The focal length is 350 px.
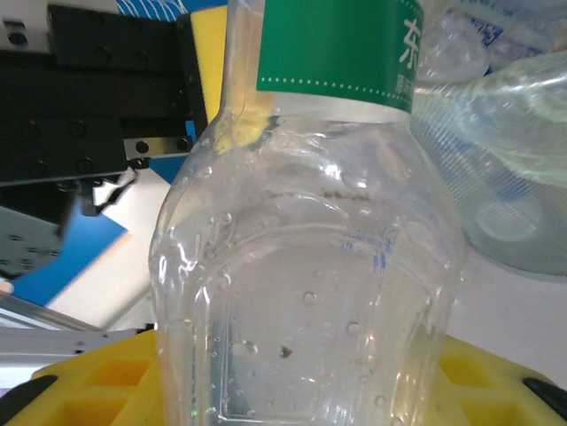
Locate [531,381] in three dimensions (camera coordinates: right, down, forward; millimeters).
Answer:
(45, 30, 62)

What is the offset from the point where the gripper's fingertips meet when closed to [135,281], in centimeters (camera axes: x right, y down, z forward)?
(-31.5, 11.4, 65.3)

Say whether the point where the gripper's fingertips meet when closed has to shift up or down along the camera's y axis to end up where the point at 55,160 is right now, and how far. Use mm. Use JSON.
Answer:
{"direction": "up", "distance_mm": 54}

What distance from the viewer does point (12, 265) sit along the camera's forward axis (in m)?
0.238

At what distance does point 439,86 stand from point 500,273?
28.4 centimetres

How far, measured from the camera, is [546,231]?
29.4 cm

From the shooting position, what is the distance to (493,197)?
0.285 m

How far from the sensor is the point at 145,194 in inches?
25.67

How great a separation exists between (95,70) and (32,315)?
26.34 inches

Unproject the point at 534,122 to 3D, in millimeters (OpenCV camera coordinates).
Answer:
(134, -48, 183)

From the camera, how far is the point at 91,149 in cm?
14.1

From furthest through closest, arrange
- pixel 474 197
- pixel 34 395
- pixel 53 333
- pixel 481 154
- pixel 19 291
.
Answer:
pixel 19 291, pixel 53 333, pixel 474 197, pixel 481 154, pixel 34 395

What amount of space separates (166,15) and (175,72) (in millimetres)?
447

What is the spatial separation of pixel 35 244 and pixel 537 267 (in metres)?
0.439

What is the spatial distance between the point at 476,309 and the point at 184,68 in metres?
0.385

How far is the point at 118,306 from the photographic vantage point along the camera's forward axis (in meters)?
0.759

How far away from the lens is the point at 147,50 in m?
0.154

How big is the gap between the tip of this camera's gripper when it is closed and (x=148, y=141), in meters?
0.117

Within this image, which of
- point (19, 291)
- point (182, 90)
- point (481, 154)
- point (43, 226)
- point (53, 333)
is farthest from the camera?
point (19, 291)

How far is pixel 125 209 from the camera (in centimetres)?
64.9

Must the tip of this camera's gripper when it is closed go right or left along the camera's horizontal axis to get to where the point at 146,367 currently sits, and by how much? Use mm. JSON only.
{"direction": "left", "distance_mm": 29}

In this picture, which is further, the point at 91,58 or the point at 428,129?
the point at 428,129

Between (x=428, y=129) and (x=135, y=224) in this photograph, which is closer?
(x=428, y=129)

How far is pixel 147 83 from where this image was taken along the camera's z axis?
0.157 m

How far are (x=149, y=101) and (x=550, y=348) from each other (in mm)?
405

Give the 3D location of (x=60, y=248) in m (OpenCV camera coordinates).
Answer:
(-0.151, 0.024, 0.236)
